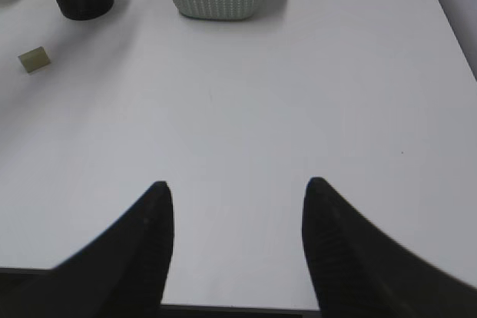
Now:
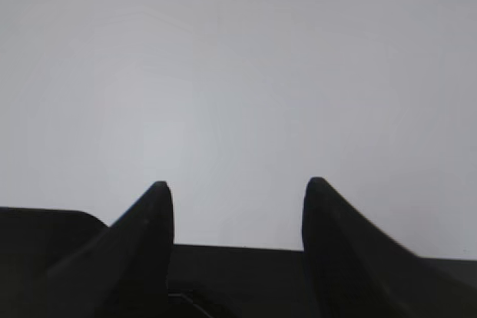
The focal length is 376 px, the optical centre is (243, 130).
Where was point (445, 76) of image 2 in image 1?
[413, 144]
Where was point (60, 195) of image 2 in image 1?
[44, 255]
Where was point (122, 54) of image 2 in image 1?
[121, 126]
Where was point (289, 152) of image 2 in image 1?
[274, 211]
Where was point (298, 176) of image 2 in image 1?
[284, 233]
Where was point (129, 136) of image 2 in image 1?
[120, 197]
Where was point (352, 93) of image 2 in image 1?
[331, 158]
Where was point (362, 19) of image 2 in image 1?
[335, 99]
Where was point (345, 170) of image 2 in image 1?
hidden
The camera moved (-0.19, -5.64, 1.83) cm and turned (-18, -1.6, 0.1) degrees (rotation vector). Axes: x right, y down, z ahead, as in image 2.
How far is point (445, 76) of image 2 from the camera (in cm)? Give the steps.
Match in image 1: (413, 144)
Lens distortion: small
Without the rotation = (413, 144) rotated by (18, 1.6, -0.1) degrees = (433, 22)
Shift in y = 22 − 76 = -54 px
Pixels from centre = 22 − 130 = -108 px
Depth = (focal length × move down − pixels from centre × move ahead) ÷ shift = (376 × (-5.64) − (-108) × 1.83) ÷ (-54) = (-2120.64 − (-197.64)) ÷ (-54) = -1923 ÷ (-54) = 35.6 cm
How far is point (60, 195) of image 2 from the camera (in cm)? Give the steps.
Match in image 1: (44, 255)
Lens distortion: small
Without the rotation = (44, 255) rotated by (18, 1.6, -0.1) degrees = (67, 132)
Shift in y = 132 − 195 = -63 px
Pixels from centre = 132 − 130 = 2 px
Depth = (focal length × move down − pixels from centre × move ahead) ÷ shift = (376 × (-5.64) − 2 × 1.83) ÷ (-63) = (-2120.64 − 3.66) ÷ (-63) = -2124.3 ÷ (-63) = 33.7 cm
